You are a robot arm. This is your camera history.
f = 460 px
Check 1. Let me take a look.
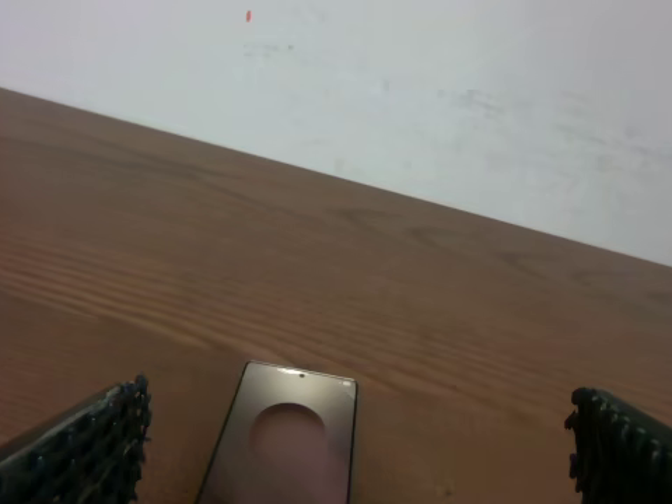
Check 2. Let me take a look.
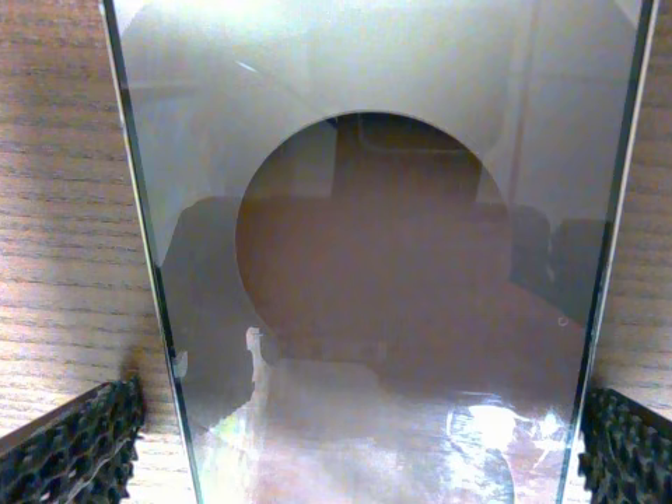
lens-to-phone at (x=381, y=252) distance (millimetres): 82
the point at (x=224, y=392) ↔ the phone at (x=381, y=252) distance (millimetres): 44
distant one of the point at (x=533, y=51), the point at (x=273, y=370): point at (x=273, y=370)
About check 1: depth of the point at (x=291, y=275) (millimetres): 409
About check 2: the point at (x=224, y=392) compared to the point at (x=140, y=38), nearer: point at (x=140, y=38)
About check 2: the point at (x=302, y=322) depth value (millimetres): 88
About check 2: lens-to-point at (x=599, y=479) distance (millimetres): 86
